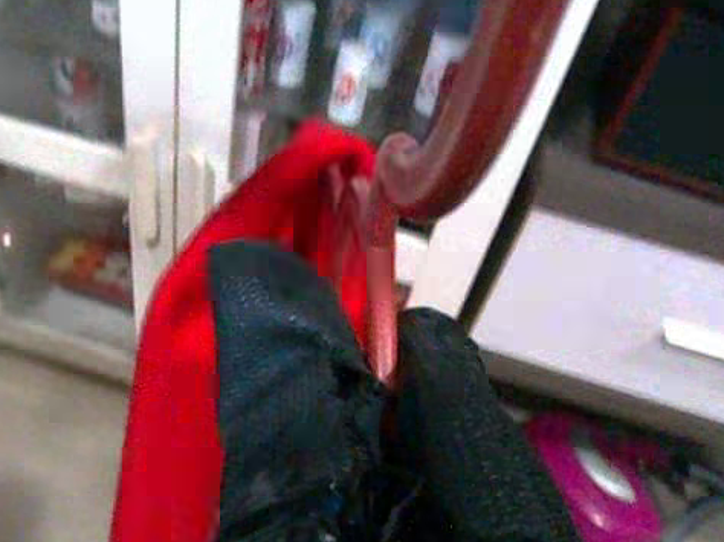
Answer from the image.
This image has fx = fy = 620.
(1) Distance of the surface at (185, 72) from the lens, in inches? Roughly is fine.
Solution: 25 inches
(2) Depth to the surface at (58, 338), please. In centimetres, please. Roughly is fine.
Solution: 91 centimetres
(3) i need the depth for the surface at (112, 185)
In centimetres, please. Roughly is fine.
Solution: 73 centimetres
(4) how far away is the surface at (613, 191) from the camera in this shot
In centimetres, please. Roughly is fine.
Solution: 65 centimetres
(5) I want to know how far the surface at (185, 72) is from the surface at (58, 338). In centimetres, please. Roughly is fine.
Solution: 50 centimetres
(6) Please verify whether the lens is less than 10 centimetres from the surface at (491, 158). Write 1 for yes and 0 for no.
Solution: 1
